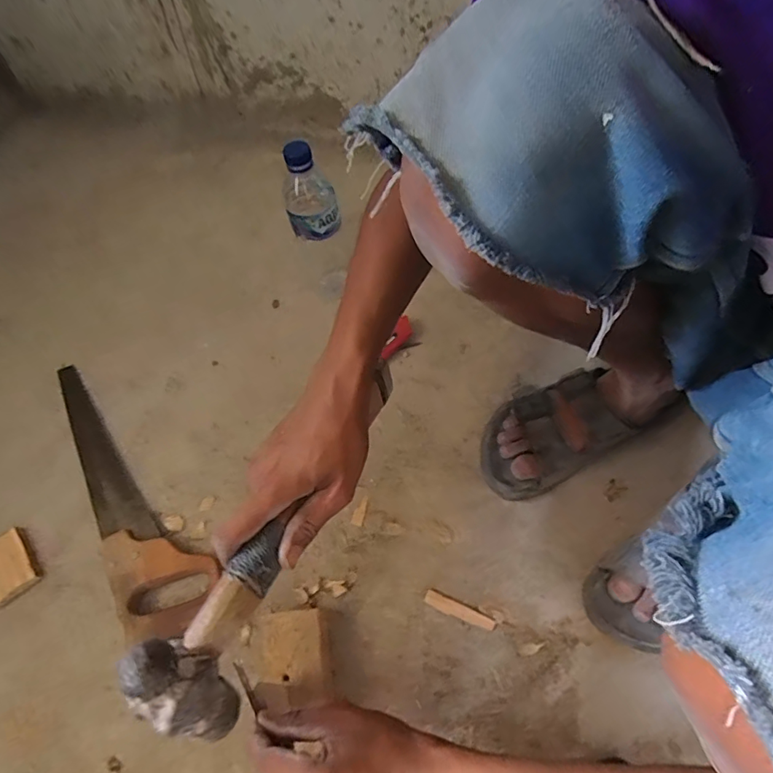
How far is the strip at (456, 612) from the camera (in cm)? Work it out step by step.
Opposite edges: (425, 595), (495, 627)
Real span ≈ 8.1 cm
Span in the image = √((495 - 425)² + (627 - 595)²) = 77 px
Focal length ≈ 470 px
Depth = focal length × real span / span in the image = 470 × 8.1 / 77 = 49.4 cm
